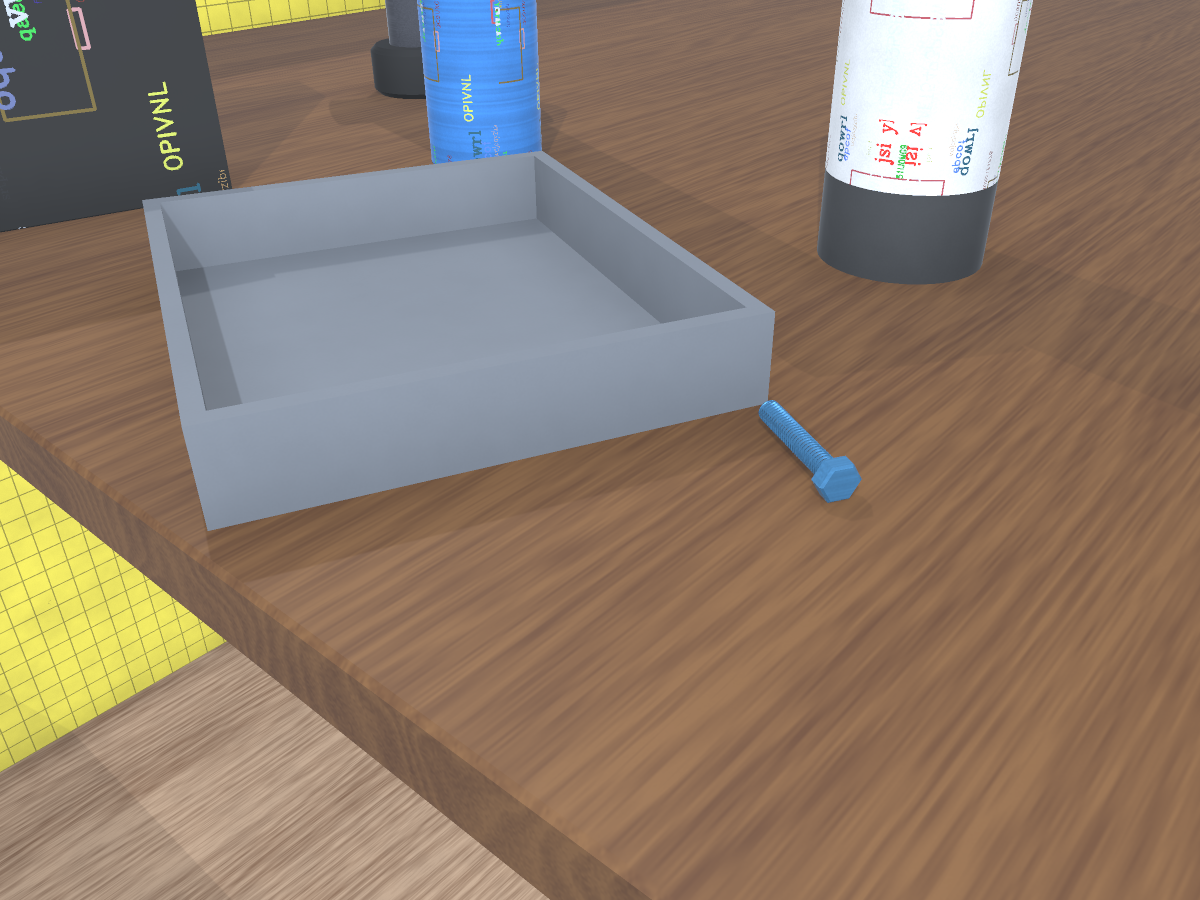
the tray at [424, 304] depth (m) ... 0.437
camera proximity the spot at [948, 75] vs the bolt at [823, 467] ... bolt at [823, 467]
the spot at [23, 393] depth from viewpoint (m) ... 0.377
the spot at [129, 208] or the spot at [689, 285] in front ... spot at [689, 285]
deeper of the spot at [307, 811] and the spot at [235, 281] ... spot at [307, 811]
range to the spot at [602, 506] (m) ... 0.311
